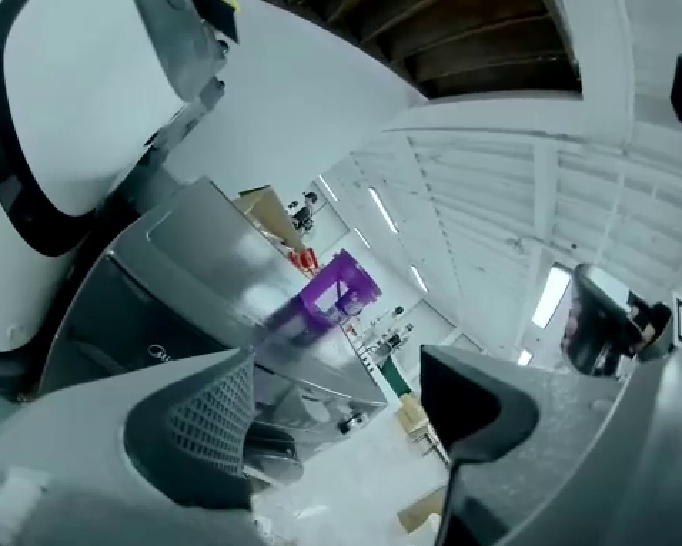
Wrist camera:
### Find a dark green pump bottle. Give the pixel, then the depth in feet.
I don't see any dark green pump bottle in this image.

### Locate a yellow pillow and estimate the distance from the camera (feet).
This photo doesn't show any yellow pillow.

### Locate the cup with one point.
(330, 297)

